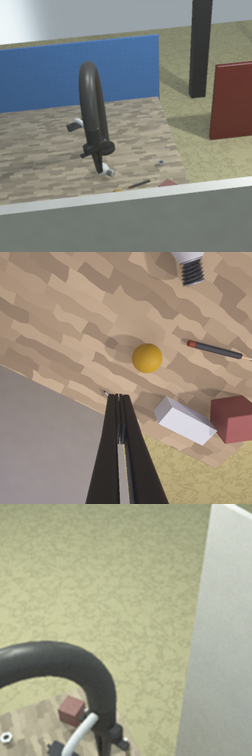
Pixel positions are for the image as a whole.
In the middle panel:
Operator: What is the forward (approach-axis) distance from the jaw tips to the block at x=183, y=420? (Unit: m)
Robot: 0.120 metres
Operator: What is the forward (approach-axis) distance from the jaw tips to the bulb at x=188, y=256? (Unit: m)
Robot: 0.118 metres
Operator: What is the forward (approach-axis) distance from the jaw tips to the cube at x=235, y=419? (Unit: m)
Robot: 0.105 metres
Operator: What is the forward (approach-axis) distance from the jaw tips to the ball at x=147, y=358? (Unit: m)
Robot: 0.114 metres
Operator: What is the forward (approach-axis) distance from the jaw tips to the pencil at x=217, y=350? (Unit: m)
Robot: 0.149 metres
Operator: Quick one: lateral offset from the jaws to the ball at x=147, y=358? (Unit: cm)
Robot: 4.3 centimetres to the right
